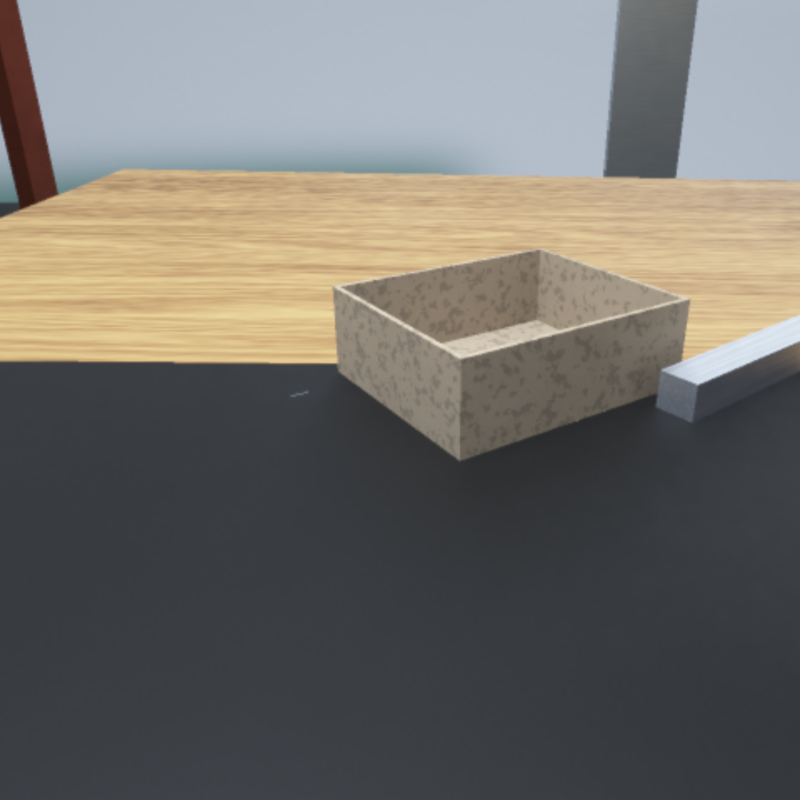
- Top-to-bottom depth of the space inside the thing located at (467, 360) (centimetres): 2.9 cm
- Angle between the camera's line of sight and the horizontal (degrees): 26°
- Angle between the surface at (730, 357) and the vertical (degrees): 90°
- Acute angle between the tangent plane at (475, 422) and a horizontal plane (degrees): 90°
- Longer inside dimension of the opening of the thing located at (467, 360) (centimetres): 8.6 cm
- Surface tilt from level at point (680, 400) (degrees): 90°
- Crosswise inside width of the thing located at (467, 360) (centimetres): 7.1 cm
